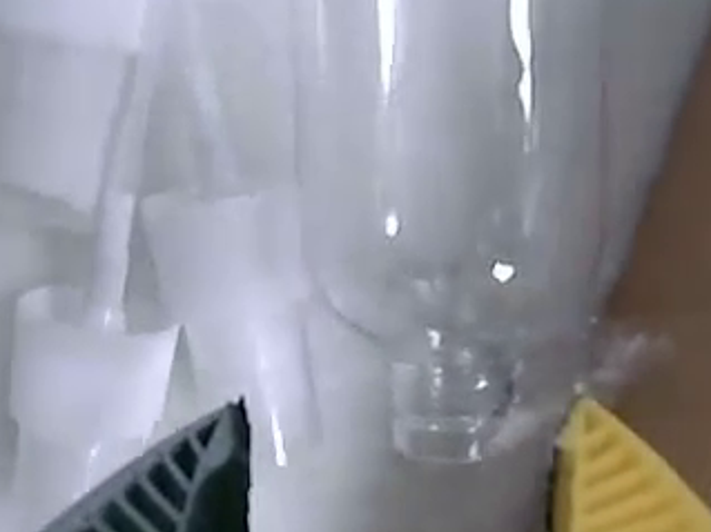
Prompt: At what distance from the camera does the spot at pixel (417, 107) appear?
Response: 17.2 cm

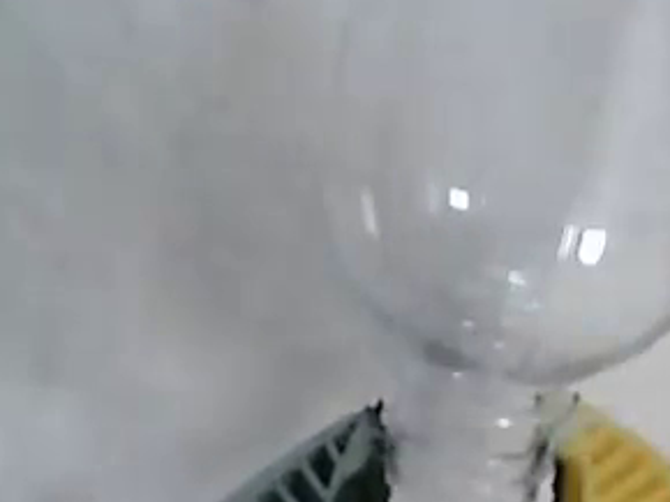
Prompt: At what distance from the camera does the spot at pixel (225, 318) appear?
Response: 14.4 cm

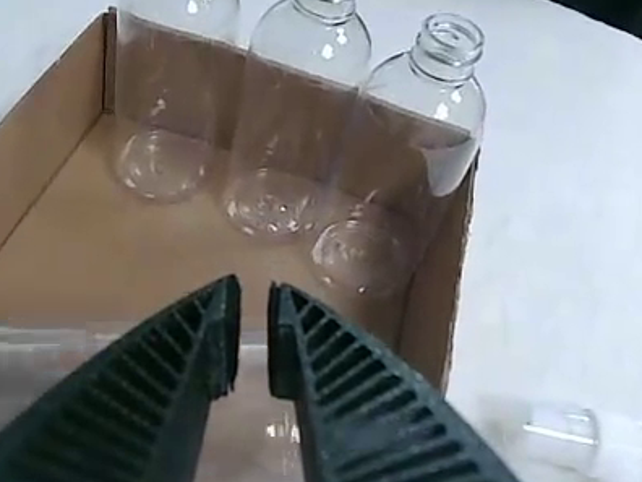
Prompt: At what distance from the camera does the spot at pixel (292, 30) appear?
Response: 21.7 cm

